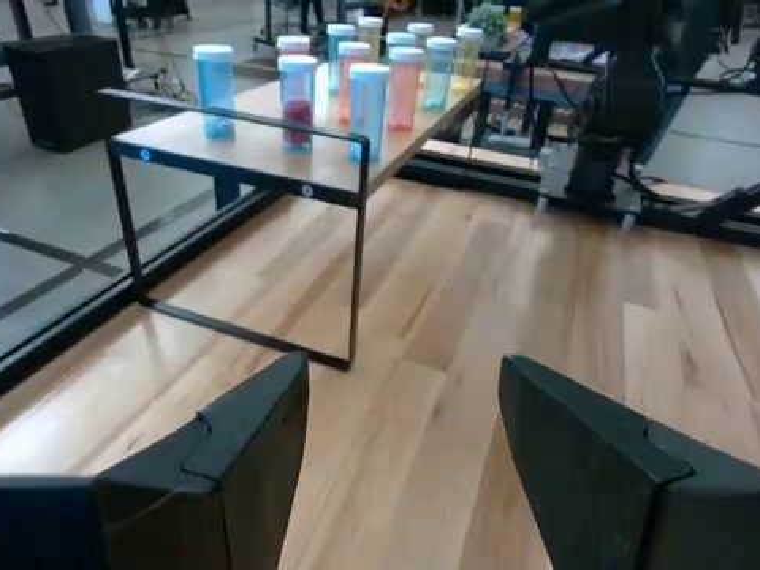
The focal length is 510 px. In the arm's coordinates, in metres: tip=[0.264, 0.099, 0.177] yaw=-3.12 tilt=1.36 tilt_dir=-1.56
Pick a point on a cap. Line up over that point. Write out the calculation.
Cap: pixel (208, 53)
Where the gripper would land: below the image
Offset right in the image ≈ -0.121 m
Offset up in the image ≈ 0.296 m
Image right, in the arm's axes = (cos(yaw), sin(yaw)) = (cos(-3.12), sin(-3.12)) = (-1.000, -0.022)
Image up, in the arm's axes = (-sin(yaw), cos(yaw)) = (0.022, -1.000)
Move = offset right × image right + offset up × image up = -0.121 × (-1.000, -0.022) + 0.296 × (0.022, -1.000) = (0.128, -0.293) m
Goal = tip + move = (0.264, 0.099) + (0.128, -0.293) = (0.392, -0.194) m
Distance to move = √(0.128² + (-0.293)²) = 0.320 m
Lined up before the move (within 0.02 m)? 0.320 ≥ 0.02, so no
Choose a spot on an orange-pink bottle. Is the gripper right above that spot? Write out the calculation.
Orange-pink bottle: pixel (404, 56)
Where the gripper would land: below the image
Offset right in the image ≈ 0.017 m
Offset up in the image ≈ 0.355 m
Image right, in the arm's axes = (cos(yaw), sin(yaw)) = (cos(-3.12), sin(-3.12)) = (-1.000, -0.022)
Image up, in the arm's axes = (-sin(yaw), cos(yaw)) = (0.022, -1.000)
Move = offset right × image right + offset up × image up = 0.017 × (-1.000, -0.022) + 0.355 × (0.022, -1.000) = (-0.009, -0.355) m
Goal = tip + move = (0.264, 0.099) + (-0.009, -0.355) = (0.255, -0.256) m
Distance to move = √((-0.009)² + (-0.355)²) = 0.355 m
Lined up (within 0.02 m)? 0.355 ≥ 0.02, so no
